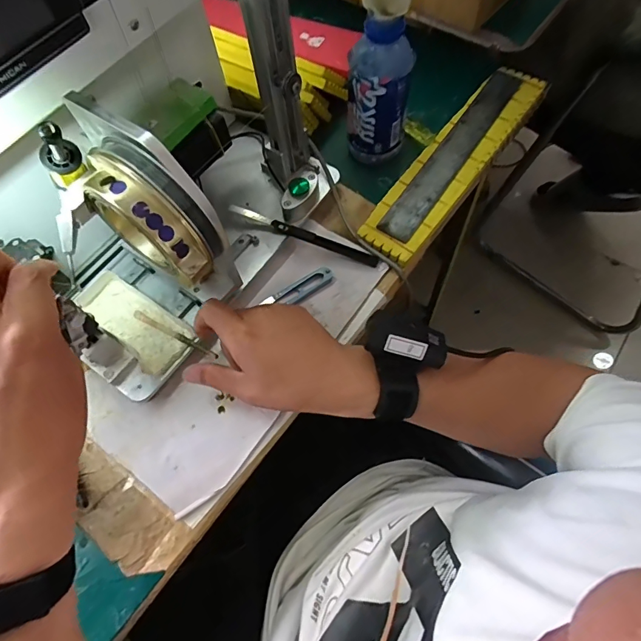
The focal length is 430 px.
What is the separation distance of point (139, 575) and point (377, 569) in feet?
0.68

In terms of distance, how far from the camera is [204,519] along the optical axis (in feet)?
1.25

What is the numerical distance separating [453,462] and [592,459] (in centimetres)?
21.5

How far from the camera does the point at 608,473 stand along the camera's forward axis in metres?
0.27

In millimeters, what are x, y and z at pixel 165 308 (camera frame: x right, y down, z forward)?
(-165, -13, 452)

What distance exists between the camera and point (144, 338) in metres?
0.44

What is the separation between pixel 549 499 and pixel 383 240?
11.77 inches

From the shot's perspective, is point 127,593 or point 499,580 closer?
point 499,580

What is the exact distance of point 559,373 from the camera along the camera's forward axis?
15.29 inches

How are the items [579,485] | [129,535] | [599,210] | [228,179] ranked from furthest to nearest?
[599,210] > [228,179] > [129,535] > [579,485]

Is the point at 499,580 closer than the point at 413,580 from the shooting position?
Yes

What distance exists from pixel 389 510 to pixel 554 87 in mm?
796

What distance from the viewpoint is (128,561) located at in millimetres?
372

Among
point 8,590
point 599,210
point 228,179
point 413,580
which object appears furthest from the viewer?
point 599,210

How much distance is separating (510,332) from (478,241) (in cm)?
26.0

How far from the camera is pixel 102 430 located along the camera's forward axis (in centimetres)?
42.4

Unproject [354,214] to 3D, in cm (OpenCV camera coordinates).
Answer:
(4.0, -12.7, 51.2)

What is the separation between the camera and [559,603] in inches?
8.55

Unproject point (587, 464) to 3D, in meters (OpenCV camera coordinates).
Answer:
(0.206, 0.111, 0.329)

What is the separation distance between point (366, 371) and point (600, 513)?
7.29 inches

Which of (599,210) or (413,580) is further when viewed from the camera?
(599,210)

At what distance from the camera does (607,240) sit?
1.15 meters

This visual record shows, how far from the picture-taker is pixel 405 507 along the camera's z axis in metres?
0.41
